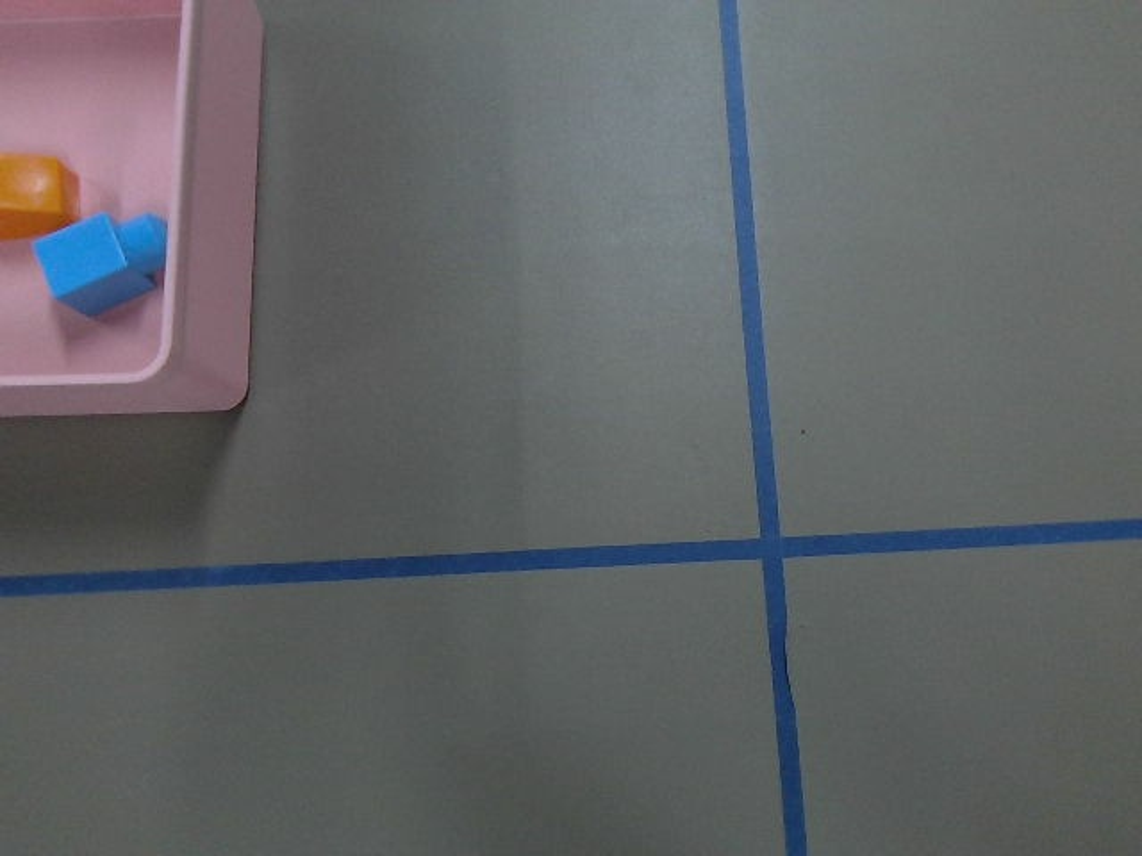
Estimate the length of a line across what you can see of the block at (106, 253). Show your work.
Actual size ≈ 4.1 cm
Opposite edges: (92, 218), (126, 301)
Apparent size = √((126 - 92)² + (301 - 218)²) = 90 px
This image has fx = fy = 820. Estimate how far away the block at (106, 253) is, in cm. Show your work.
Depth = focal length × actual size / apparent size = 820 × 4.1 / 90 = 37.4 cm
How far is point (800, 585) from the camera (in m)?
0.397
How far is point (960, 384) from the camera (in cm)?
41.3
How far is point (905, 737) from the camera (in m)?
0.385
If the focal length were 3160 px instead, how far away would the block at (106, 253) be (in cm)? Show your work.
Depth = focal length × actual size / apparent size = 3160 × 4.1 / 90 = 144.0 cm
